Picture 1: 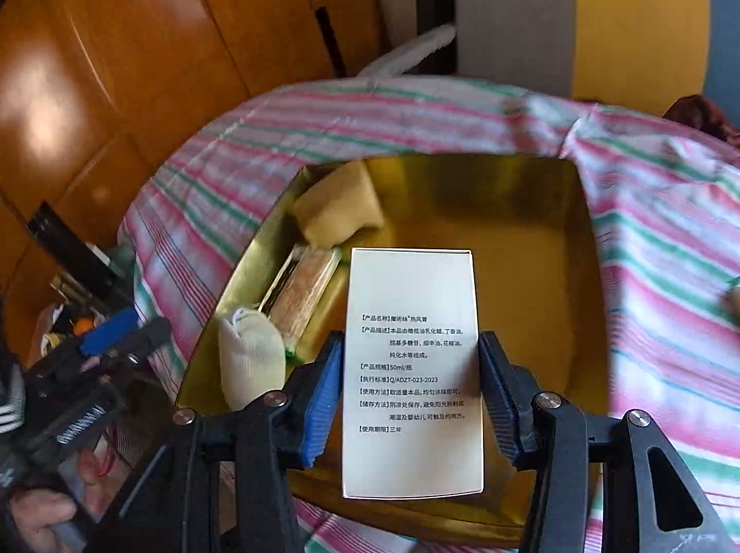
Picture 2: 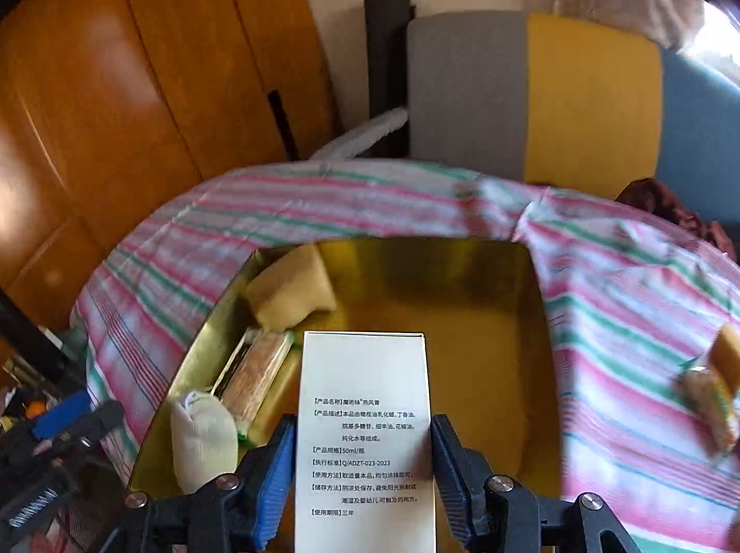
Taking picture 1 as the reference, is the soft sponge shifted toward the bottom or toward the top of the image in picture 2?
Toward the bottom

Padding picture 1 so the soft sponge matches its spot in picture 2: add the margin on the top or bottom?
Top

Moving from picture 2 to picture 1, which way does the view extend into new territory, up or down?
Down

